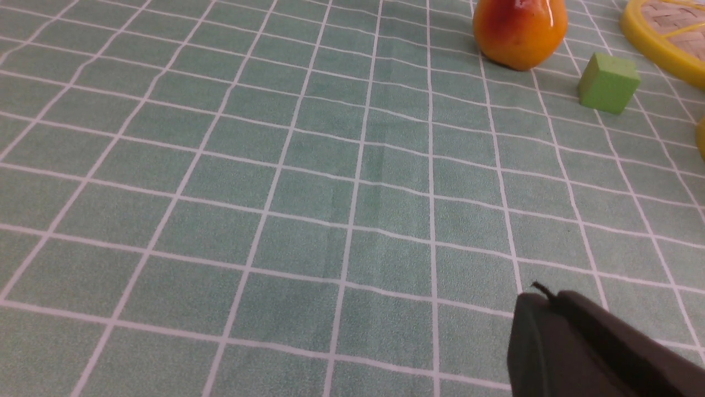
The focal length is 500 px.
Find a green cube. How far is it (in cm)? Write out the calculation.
Position in the image: (608, 82)
Endpoints: (602, 111), (616, 56)
Size in the image = sqrt((616 - 602)**2 + (111 - 56)**2) = 57 px
Actual size ~ 4.5 cm
Distance from the camera = focal length * actual size / size in the image = 500 * 4.5 / 57 = 39.5 cm
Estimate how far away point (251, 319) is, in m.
0.221
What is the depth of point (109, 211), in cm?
24.8
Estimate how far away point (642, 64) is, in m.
0.495
